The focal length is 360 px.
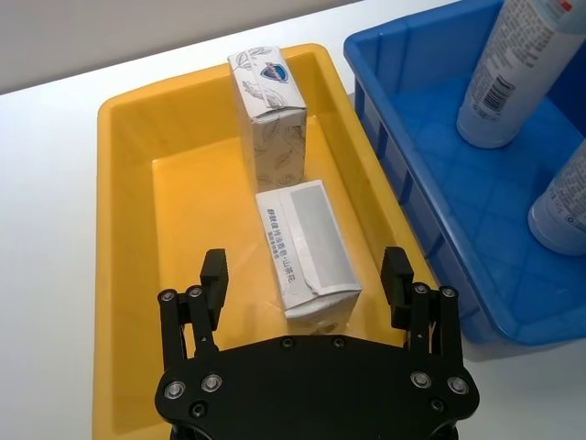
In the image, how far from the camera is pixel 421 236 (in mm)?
260

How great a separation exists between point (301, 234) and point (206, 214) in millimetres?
159

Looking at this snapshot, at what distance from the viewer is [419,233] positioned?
10.31 inches

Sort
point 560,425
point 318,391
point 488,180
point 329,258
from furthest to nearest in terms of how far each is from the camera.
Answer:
point 488,180 → point 560,425 → point 329,258 → point 318,391

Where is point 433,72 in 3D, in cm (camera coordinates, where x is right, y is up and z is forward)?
(12.9, 13.5, 32.7)

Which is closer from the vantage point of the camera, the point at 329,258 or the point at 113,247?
the point at 329,258

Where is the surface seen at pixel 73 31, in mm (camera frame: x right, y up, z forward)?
(-220, 190, 357)

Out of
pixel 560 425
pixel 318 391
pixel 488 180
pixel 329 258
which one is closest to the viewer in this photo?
pixel 318 391

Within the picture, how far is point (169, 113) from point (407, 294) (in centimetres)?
23.9

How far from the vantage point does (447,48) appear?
306 mm

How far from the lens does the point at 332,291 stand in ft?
0.488

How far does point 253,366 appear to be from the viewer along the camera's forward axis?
10.9 centimetres

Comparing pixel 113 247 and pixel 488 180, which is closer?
pixel 113 247

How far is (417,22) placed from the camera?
28.0cm

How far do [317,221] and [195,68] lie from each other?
0.297 m

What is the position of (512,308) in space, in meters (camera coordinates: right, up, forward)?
(0.148, -0.059, 0.241)

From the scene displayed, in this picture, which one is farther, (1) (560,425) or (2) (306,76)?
(2) (306,76)

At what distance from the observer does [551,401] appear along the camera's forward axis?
0.218 meters

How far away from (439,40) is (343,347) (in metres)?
0.283

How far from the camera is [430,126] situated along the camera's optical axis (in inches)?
12.61

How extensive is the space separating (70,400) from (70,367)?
0.073 ft

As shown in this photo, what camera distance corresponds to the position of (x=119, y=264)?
0.228 m
